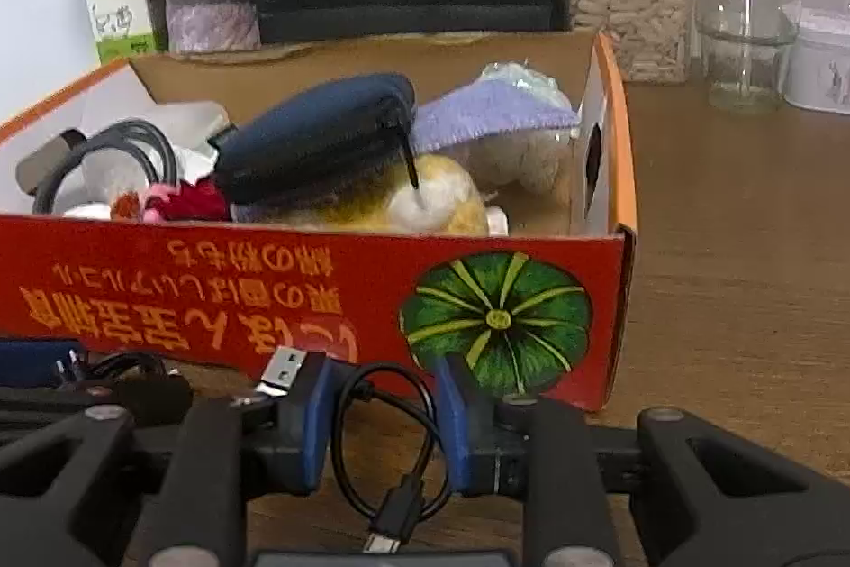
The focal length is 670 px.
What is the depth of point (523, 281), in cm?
19.1
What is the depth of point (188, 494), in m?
0.068
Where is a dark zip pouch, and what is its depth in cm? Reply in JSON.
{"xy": [349, 126], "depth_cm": 21.2}
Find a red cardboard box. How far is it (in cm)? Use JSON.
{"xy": [529, 306], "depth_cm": 19.6}
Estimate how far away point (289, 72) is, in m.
0.432
